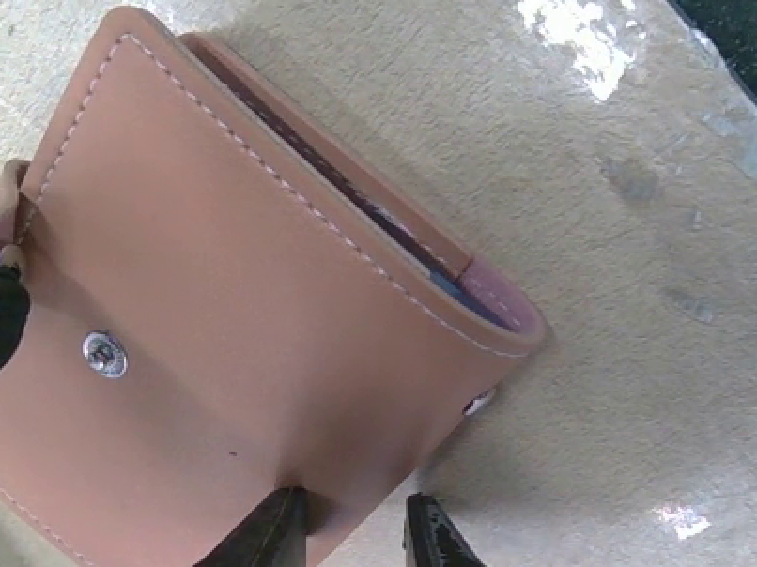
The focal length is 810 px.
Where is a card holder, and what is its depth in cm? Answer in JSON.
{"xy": [271, 335], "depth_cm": 12.6}
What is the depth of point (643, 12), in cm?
10.6
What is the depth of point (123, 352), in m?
0.136
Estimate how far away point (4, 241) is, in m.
0.127
